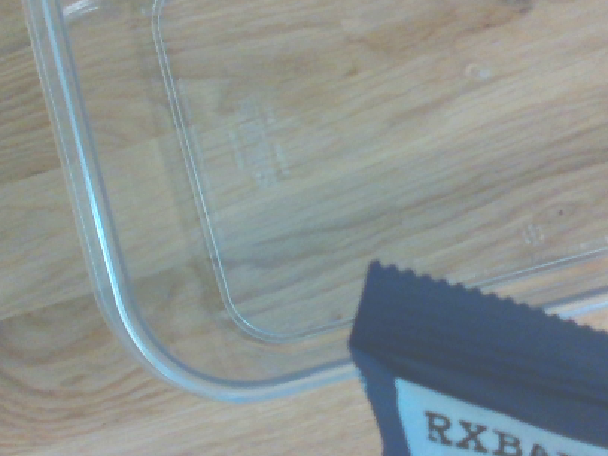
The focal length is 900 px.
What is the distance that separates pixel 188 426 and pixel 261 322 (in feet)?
0.16

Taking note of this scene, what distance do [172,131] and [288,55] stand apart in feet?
0.17

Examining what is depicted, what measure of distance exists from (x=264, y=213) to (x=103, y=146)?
69 mm

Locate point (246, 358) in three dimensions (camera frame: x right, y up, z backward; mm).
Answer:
(-21, -49, -335)

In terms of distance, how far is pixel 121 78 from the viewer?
35.3 centimetres

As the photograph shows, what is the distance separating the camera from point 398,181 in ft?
1.11

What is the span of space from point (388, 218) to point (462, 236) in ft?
0.09

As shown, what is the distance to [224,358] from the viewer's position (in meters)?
0.34

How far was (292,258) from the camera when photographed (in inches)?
13.27

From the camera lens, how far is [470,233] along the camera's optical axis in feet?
1.09

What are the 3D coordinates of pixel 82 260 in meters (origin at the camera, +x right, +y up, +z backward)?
(-0.085, -0.012, -0.346)

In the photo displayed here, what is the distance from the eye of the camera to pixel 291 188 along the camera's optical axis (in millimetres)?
341

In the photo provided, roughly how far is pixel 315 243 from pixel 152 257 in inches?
2.46

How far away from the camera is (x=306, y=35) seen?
0.35 m

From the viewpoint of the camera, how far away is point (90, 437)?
338mm

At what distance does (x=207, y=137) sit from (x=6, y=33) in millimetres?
93

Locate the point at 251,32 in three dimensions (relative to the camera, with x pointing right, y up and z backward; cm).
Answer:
(-2.1, 7.6, -35.0)

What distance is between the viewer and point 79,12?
0.36 m
